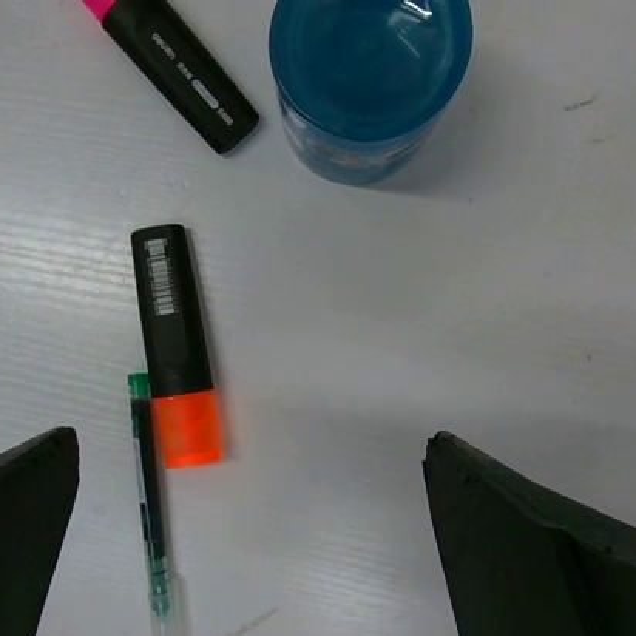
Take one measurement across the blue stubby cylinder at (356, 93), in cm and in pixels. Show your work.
Actual size ≈ 5.6 cm
Opposite edges: (277, 93), (454, 93)
Size in the image = 454 − 277 = 177 px
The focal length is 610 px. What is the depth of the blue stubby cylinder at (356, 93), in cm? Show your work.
Distance = focal length × actual size ÷ size in the image = 610 × 5.6 ÷ 177 = 19.3 cm
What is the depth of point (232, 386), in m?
0.273
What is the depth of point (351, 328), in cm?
26.7
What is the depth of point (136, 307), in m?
0.272
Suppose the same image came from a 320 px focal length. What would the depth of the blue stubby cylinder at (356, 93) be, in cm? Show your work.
Distance = focal length × actual size ÷ size in the image = 320 × 5.6 ÷ 177 = 10.1 cm
